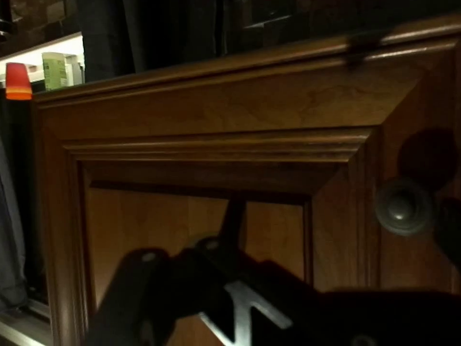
distance camera the brown wooden cabinet door at (262,110)
Round it.
I'd say 9 in.

distance camera the round metal knob at (403,207)
Round it.
I'd say 6 in.

distance camera the red cup at (18,80)
Round it.
I'd say 49 in.

Guess the length of the red cup at (18,80). Round it.
I'd guess 5 in.

What's the spatial distance between the brown wooden cabinet door at (262,110) and the red cup at (18,80)? Round it.
54 in

